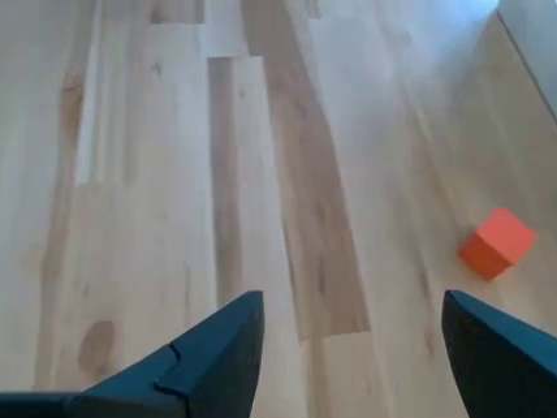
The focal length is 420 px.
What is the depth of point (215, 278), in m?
0.252
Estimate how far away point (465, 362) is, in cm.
9.2
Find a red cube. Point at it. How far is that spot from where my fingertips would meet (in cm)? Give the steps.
Where the fingertips would meet: at (359, 307), depth ~ 10.9 cm
Red cube: at (499, 244), depth ~ 25.3 cm
Ahead = object depth - fingertip depth = 25.3 - 10.9 = 14.4 cm
Right of the fingertips ~ 9.8 cm
Down from the fingertips ~ -1.3 cm
Total distance = sqrt(ahead**2 + right**2 + down**2) = sqrt(14.4**2 + 9.8**2 + (-1.3)**2) = 17.5 cm
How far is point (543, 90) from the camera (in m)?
0.357
